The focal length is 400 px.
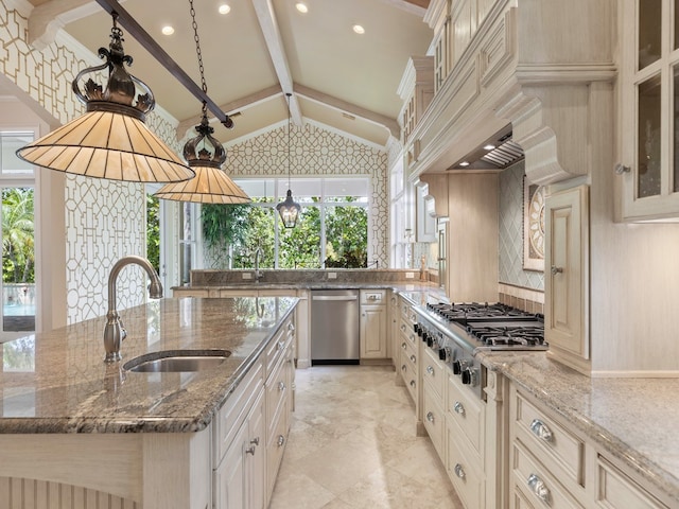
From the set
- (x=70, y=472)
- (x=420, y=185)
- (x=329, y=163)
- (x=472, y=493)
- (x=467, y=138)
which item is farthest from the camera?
(x=329, y=163)

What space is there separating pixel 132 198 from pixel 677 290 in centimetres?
545

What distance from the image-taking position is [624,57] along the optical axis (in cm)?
120

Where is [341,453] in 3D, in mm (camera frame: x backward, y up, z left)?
(-2629, -1299, -10)

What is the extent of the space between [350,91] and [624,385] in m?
5.29

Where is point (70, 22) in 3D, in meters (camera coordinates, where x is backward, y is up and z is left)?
(-3.70, 2.13, 2.47)

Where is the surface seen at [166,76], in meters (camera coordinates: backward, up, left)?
(-4.97, 2.19, 2.14)

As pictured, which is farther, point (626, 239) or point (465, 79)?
point (465, 79)

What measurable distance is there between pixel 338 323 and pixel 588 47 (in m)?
3.74

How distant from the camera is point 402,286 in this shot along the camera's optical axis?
4.50 metres

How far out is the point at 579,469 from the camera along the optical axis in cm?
101

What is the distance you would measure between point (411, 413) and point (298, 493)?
4.43 feet

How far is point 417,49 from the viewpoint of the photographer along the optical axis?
4.06 metres

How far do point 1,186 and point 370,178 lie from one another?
552 centimetres

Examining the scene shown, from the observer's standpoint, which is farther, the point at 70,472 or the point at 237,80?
the point at 237,80

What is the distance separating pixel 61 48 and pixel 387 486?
4.64m

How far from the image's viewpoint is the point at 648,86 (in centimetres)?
111

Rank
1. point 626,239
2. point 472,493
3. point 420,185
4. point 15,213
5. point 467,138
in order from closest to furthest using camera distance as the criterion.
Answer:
point 626,239 < point 472,493 < point 467,138 < point 420,185 < point 15,213

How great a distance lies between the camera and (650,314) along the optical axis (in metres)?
1.26

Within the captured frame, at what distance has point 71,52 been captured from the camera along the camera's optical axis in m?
3.98

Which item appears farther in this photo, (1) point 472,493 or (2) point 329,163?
(2) point 329,163

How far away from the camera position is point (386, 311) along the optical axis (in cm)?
460

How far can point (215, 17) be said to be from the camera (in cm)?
429
